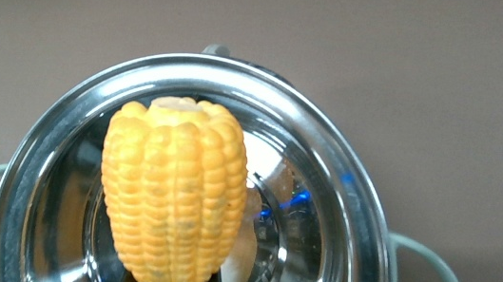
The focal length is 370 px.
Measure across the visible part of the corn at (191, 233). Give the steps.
Physical size ~ 4.3 cm
Edge pixels: (112, 233), (236, 233)
Apparent size = 236 - 112 = 124 px
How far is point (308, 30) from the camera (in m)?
0.34
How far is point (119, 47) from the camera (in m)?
0.39
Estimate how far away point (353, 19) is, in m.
0.33
